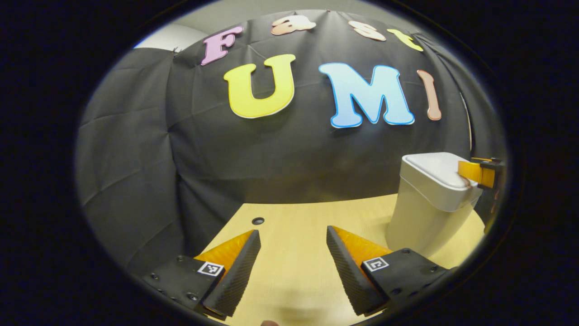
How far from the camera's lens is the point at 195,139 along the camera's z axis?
25.59 inches

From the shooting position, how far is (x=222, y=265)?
0.226 ft

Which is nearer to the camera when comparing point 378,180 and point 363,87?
point 363,87

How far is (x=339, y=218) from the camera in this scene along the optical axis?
52.6 cm

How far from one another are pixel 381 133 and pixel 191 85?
1.023 meters

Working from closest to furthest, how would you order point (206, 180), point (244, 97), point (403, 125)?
point (403, 125), point (244, 97), point (206, 180)

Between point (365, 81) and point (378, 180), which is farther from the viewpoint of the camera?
point (378, 180)

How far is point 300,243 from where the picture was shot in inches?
16.82

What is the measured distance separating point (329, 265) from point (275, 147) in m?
0.529

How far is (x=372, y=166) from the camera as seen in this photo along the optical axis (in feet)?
1.837

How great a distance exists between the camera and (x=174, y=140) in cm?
68.2

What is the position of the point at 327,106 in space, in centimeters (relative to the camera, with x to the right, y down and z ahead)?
(14.8, -27.2, 51.5)

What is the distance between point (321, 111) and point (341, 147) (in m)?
0.183

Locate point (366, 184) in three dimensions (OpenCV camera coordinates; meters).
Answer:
(0.346, 0.089, 0.588)

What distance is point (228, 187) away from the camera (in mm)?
706

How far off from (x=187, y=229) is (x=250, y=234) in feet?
3.058

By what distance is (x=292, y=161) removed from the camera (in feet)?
1.990

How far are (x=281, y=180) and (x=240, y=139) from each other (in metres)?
0.280

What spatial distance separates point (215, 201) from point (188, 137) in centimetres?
44.8

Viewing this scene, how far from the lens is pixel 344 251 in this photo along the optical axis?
0.289 ft

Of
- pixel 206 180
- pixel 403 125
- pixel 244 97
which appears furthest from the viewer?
pixel 206 180

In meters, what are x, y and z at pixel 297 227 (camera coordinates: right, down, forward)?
(0.029, 0.266, 0.514)

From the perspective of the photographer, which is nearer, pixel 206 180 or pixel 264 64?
pixel 264 64
